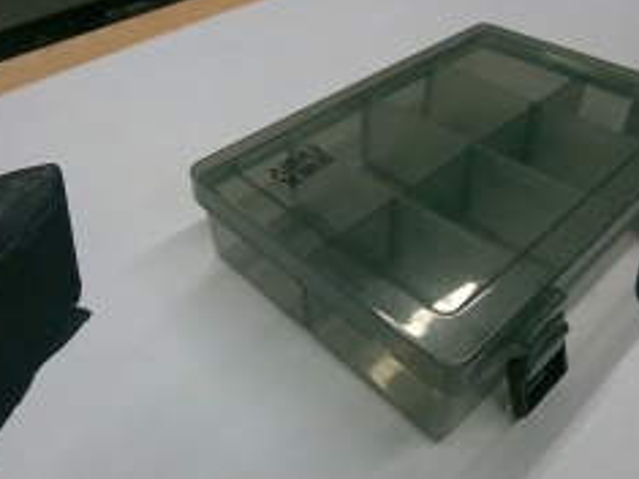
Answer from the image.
> Give me the range from the camera to the point at 330,374. [m] Number only.
0.213
> Seen from the camera, which is farther off, the point at 202,118 or the point at 569,107?
point at 202,118
> If you measured from the camera, how much farther would the point at 289,61 be than the point at 384,469, in m? Number only.
0.215
> Can you estimate how far the point at 202,118 is from the point at 275,254, in m? Number only.
0.172
